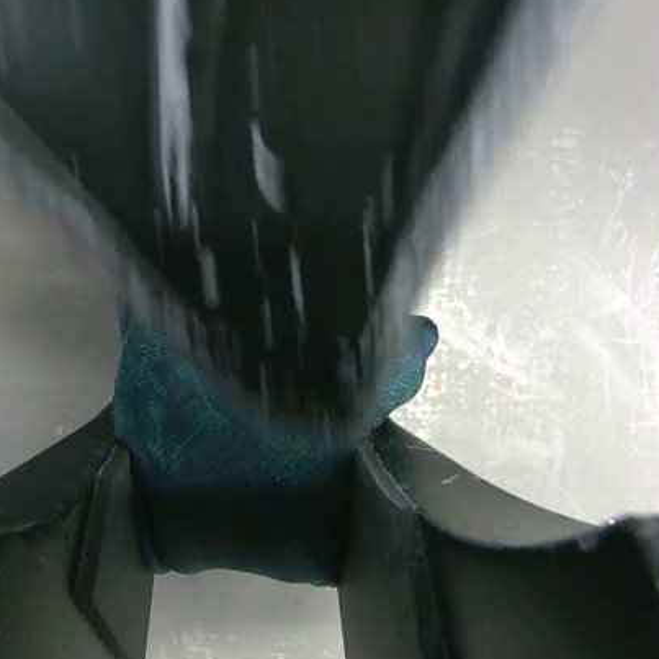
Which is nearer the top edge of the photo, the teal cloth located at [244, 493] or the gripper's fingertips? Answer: The gripper's fingertips.
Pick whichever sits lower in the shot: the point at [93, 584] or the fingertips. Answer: The point at [93, 584].
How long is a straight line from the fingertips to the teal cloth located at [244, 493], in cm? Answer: 4.3 cm.
